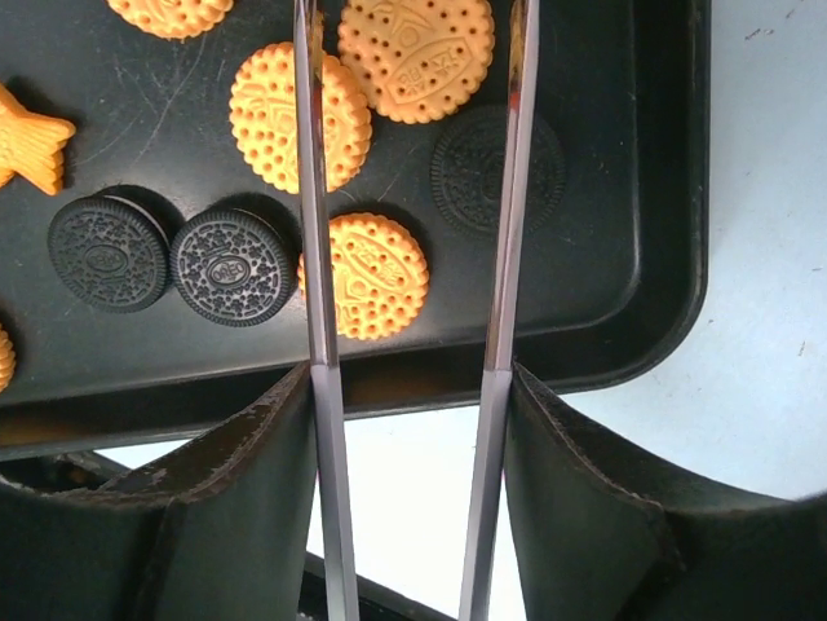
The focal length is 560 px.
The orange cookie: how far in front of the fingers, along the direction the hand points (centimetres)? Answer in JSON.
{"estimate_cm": 5.7}
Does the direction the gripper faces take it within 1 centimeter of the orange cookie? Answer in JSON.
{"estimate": false}
